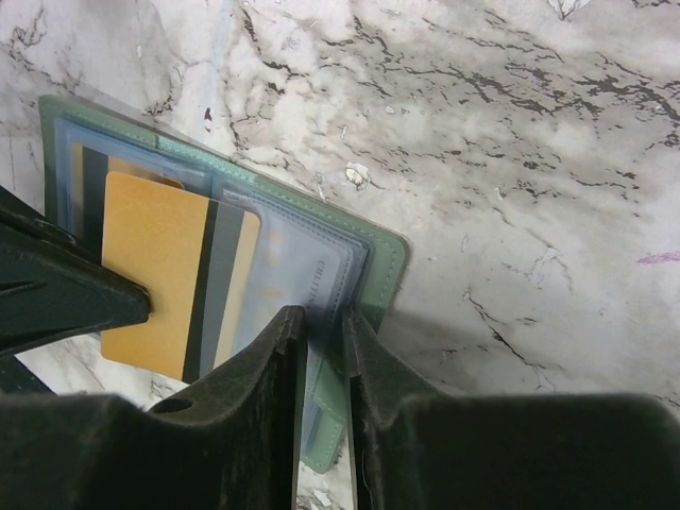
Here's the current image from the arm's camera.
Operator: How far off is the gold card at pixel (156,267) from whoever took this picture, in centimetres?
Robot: 17.3 centimetres
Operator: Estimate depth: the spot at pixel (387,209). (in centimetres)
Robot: 13.9 centimetres
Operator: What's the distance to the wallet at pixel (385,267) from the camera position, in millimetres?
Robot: 144 millimetres
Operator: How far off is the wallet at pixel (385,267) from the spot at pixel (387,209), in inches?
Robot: 0.7 inches
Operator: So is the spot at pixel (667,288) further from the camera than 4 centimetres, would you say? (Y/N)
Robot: Y
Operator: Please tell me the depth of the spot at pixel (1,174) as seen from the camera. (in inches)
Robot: 9.5 inches
